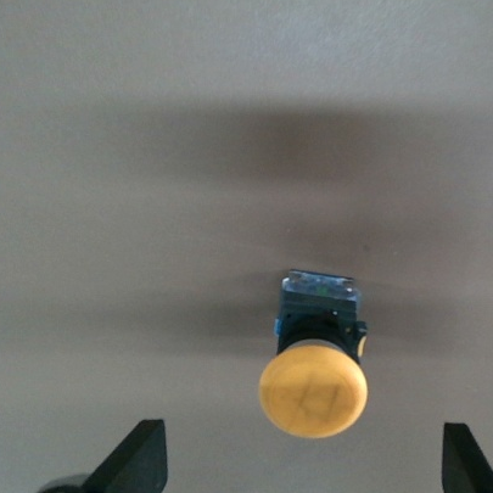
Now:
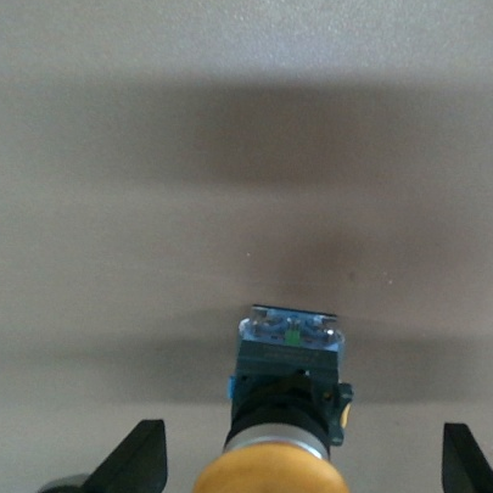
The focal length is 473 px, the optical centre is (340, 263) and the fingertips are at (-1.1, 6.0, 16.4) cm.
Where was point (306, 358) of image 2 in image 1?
[333, 304]
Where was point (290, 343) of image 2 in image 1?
[320, 295]
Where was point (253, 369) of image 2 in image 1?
[295, 309]
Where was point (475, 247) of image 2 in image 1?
[459, 228]
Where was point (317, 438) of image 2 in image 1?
[343, 350]
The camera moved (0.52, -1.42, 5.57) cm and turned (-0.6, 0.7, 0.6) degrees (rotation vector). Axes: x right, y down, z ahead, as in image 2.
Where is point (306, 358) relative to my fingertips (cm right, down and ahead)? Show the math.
In image 1: (333, 304)
Lens distortion: small
Corrected for the turn = (333, 304) rotated by (0.6, -0.7, -0.6) degrees = (328, 299)
Disparity in y = 299 - 358 = -59 px
Pixels from centre = 299 - 263 = 36 px
Depth = (focal length · move down - pixels from centre · move ahead) / disparity = (473 · (-1.42) - 36 · 5.57) / (-59) = (-671.66 - 200.52) / (-59) = -872.18 / (-59) = 14.8 cm
Right of the camera = (x - centre x) · depth / focal length = (306 - 340) · 14.8 / 473 = -1.1 cm
Down from the camera = (y - centre y) · depth / focal length = (358 - 263) · 14.8 / 473 = 3.0 cm
Offset = (right, down, depth) - fingertips = (-1.1, 3.0, 14.8) - (-1.1, 6.0, 16.4) = (0.0, -3.0, -1.6) cm
Between the fingers? no
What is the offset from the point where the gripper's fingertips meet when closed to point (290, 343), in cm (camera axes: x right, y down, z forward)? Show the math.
In image 1: (320, 295)
Lens distortion: small
Corrected for the turn = (320, 295) rotated by (0.6, -0.7, -0.6) degrees = (315, 290)
Disparity in y = 290 - 343 = -53 px
Pixels from centre = 290 - 263 = 27 px
Depth = (focal length · move down - pixels from centre · move ahead) / disparity = (473 · (-1.42) - 27 · 5.57) / (-53) = (-671.66 - 150.39) / (-53) = -822.05 / (-53) = 15.5 cm
Right of the camera = (x - centre x) · depth / focal length = (290 - 340) · 15.5 / 473 = -1.6 cm
Down from the camera = (y - centre y) · depth / focal length = (343 - 263) · 15.5 / 473 = 2.6 cm
Offset = (right, down, depth) - fingertips = (-1.6, 2.6, 15.5) - (-1.1, 6.0, 16.4) = (-0.5, -3.4, -0.9) cm
Between the fingers? no
